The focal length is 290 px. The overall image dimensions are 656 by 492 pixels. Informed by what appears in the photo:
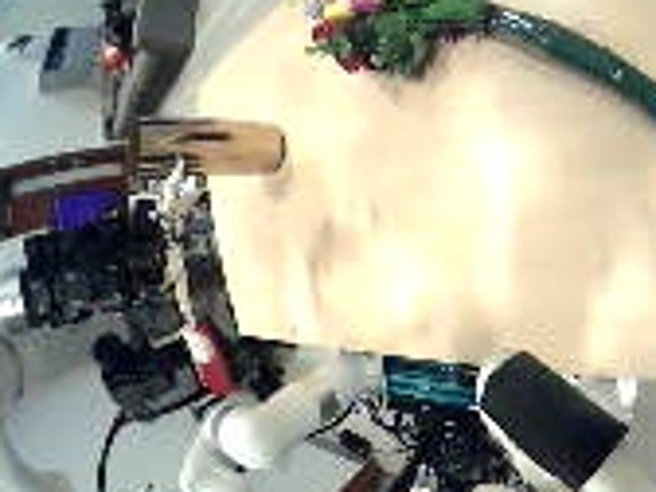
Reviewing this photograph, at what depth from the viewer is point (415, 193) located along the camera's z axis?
16.71 inches

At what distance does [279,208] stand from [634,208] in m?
0.611

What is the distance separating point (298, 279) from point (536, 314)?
46.4 centimetres

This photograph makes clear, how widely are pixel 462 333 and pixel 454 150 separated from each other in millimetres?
262

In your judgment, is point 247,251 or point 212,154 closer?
point 212,154

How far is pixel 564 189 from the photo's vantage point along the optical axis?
0.924ft

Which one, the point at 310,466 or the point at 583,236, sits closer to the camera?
the point at 583,236

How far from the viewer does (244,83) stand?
2.286 ft

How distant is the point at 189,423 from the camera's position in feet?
6.297

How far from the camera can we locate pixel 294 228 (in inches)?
24.57

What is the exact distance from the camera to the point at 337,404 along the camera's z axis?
49.4cm

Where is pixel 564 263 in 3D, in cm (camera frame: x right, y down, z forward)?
(27.9, 0.7, 28.7)

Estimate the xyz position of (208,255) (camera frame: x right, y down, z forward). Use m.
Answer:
(-1.012, 0.053, 2.509)

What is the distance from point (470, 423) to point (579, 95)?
22.13 inches

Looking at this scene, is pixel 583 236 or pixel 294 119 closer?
pixel 583 236

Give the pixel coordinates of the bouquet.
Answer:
[419,13]

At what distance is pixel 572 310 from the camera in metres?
0.280

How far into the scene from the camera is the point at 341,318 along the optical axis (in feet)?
1.852
